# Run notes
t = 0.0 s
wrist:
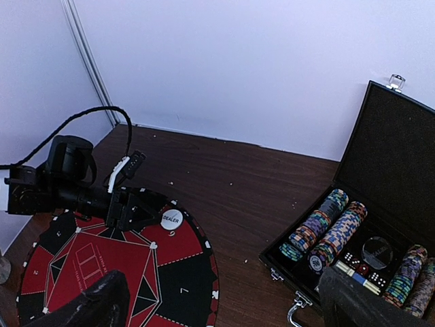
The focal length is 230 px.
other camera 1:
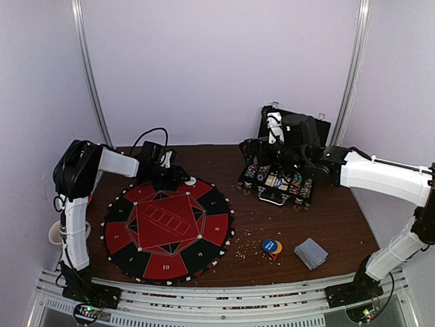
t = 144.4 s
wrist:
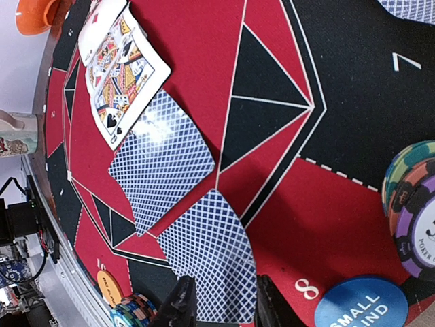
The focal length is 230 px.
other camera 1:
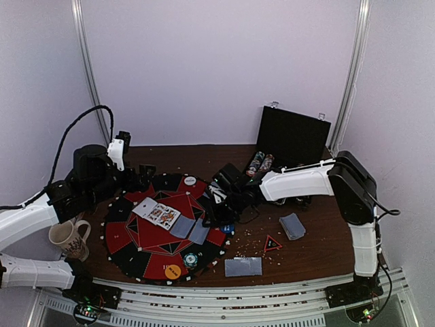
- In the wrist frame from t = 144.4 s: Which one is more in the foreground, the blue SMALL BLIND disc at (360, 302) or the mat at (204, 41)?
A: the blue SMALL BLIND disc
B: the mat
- A
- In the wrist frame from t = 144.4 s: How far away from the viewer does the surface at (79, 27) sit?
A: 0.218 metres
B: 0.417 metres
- A
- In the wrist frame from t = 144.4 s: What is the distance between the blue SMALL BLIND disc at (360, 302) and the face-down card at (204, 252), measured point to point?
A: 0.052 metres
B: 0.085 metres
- B
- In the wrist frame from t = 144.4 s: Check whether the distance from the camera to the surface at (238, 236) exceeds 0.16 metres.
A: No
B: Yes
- A
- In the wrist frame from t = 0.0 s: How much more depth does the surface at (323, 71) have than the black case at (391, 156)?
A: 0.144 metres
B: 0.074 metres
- B
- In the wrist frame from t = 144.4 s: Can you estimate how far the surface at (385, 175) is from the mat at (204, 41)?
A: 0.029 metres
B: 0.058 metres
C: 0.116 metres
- C
